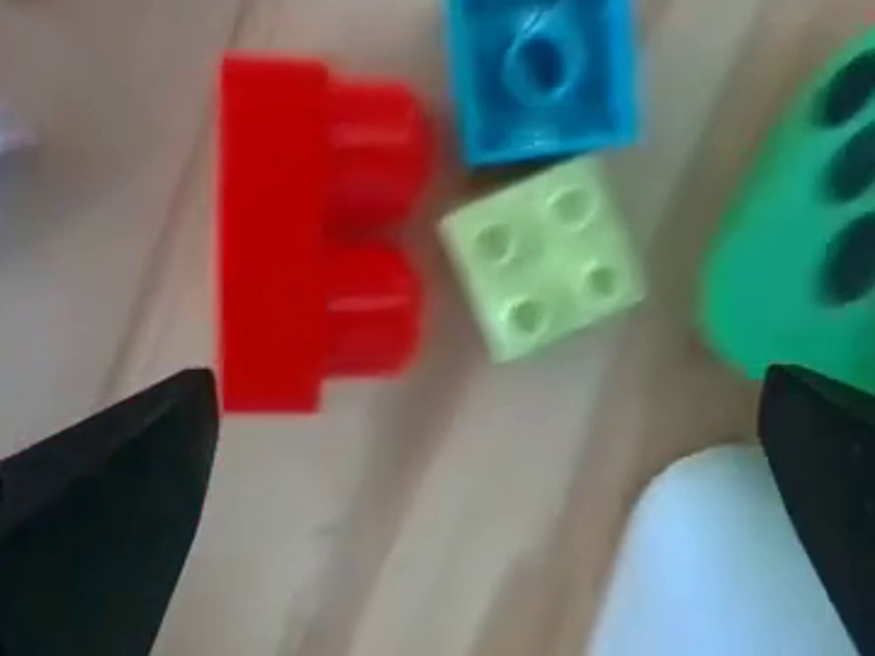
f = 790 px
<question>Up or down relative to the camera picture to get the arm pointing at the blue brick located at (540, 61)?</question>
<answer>Up.</answer>
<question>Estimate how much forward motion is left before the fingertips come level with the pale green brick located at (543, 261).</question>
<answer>About 44mm.</answer>
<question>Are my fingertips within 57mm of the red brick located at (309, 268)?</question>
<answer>Yes.</answer>
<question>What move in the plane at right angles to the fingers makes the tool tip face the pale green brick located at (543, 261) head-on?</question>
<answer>Right by 12mm / up by 4mm.</answer>
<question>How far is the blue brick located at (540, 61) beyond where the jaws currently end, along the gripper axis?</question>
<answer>About 50mm.</answer>
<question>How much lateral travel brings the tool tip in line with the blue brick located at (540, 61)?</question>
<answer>Right by 11mm.</answer>
